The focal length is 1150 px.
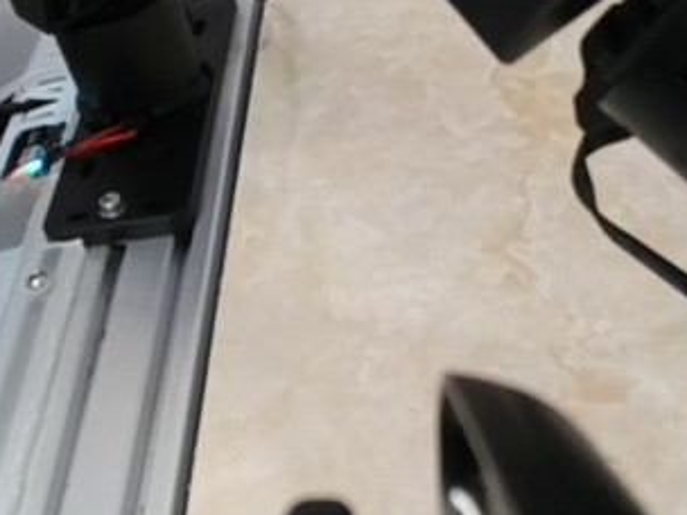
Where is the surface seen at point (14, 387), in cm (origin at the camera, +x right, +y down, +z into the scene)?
(-12.8, 5.1, 43.9)

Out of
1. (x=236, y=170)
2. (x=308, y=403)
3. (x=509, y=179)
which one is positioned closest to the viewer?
(x=308, y=403)

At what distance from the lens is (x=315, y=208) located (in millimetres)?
483

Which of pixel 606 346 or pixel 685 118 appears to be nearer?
pixel 685 118

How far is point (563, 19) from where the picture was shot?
9.03 inches

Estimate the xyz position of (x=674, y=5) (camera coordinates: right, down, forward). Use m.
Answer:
(0.063, -0.048, 0.213)

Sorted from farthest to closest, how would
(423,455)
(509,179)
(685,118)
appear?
(509,179) → (423,455) → (685,118)

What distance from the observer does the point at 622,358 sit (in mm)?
387

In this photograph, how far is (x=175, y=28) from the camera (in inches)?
20.77

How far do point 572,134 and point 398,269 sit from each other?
0.10 meters

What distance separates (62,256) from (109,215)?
0.03 metres

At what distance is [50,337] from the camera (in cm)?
45.6

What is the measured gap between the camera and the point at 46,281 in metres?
0.48

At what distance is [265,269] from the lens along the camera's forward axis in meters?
0.46

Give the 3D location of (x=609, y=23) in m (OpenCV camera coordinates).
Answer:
(0.056, -0.049, 0.237)

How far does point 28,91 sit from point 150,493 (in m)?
0.30

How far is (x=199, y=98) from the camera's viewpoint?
547 millimetres

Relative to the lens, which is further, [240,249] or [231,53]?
[231,53]

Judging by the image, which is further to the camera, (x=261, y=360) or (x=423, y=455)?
(x=261, y=360)

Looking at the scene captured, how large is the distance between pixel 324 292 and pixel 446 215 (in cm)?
6.0

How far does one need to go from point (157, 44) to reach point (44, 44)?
6.24 inches

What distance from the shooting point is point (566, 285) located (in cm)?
41.7

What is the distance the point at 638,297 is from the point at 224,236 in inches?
7.02
